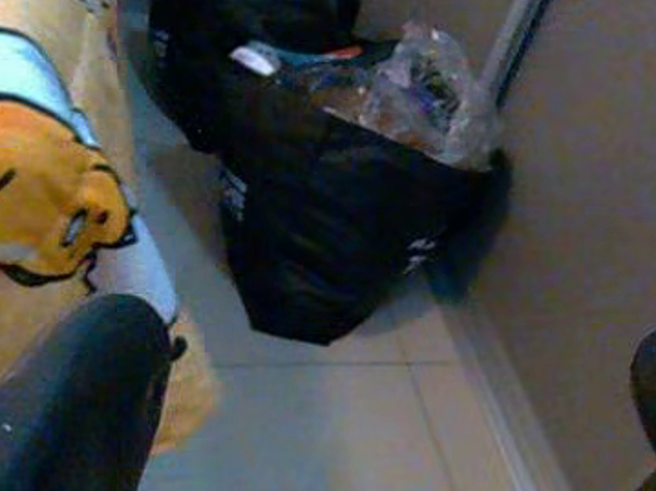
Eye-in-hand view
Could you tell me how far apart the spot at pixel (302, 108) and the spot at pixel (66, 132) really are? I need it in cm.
55.5 centimeters
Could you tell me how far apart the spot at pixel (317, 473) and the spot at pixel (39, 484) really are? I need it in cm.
90.7 centimeters
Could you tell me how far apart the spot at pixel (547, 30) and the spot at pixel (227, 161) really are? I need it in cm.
47.8 centimeters
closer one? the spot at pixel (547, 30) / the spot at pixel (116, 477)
the spot at pixel (116, 477)
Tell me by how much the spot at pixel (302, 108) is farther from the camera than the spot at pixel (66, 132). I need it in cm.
52.9 centimeters
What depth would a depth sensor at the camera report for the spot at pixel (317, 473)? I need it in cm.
92.9 centimeters
